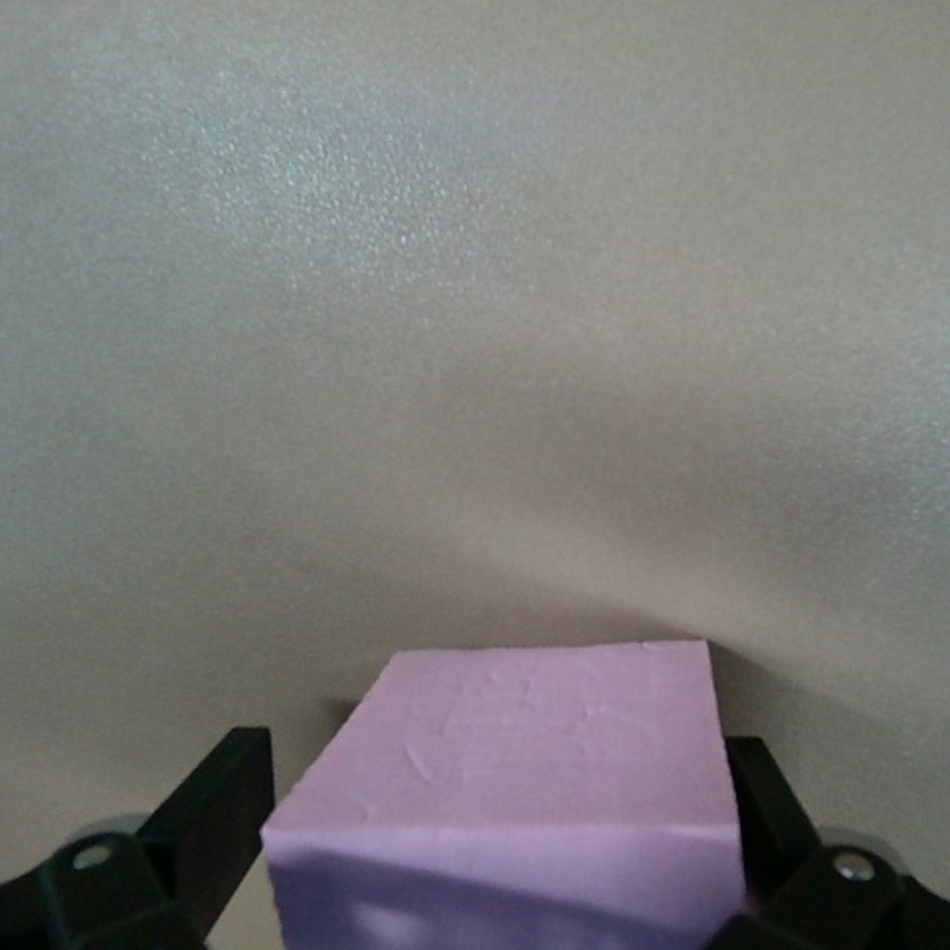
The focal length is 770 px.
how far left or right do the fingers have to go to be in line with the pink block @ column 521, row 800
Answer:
right by 0.3 inches
